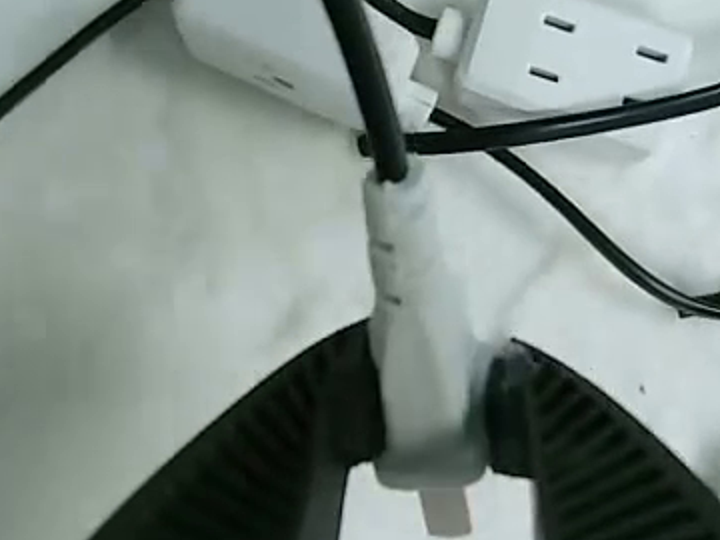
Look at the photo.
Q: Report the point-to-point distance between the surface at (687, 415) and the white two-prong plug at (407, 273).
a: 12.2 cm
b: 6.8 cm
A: a
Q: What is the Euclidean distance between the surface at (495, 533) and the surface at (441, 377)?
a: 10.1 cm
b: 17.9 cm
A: a
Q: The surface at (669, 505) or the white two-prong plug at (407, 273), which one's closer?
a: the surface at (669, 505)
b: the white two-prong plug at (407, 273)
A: a
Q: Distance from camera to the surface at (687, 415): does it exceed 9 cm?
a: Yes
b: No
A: a
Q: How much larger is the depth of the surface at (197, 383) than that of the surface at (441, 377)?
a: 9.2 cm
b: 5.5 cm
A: a
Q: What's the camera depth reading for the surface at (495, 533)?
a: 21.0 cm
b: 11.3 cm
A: a
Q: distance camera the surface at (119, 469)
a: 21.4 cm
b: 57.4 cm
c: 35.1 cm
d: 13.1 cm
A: a
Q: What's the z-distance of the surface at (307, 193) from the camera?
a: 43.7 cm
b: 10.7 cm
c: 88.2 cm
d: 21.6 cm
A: d
